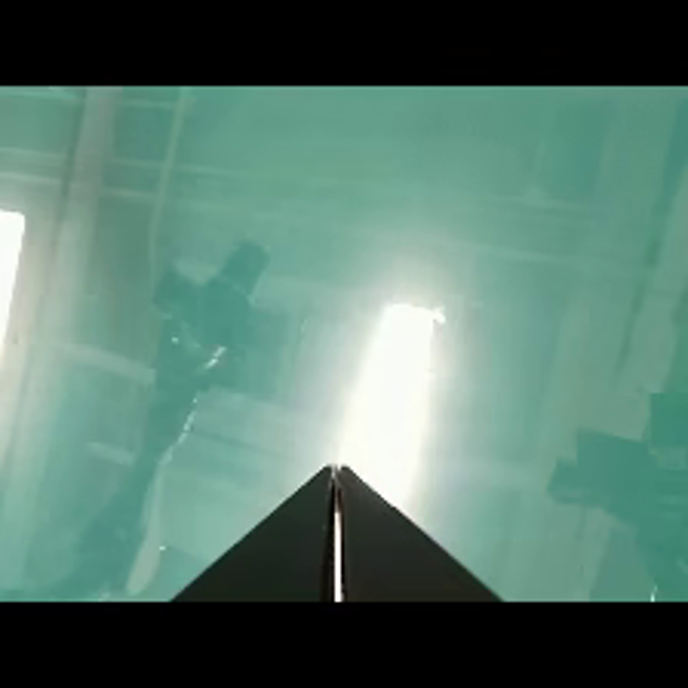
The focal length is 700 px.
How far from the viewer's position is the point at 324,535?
134mm

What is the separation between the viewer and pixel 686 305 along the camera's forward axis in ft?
1.141

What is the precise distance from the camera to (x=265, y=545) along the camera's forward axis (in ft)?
0.402

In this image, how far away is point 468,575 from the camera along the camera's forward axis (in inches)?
4.36

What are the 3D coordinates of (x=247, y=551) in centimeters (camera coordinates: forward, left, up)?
(12.1, 0.9, -2.9)

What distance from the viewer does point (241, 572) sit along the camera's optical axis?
112 mm

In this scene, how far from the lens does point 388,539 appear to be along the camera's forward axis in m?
0.124

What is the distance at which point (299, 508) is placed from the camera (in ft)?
0.459

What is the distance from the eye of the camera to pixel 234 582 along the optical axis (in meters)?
0.109

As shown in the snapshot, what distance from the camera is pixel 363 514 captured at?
5.35 inches
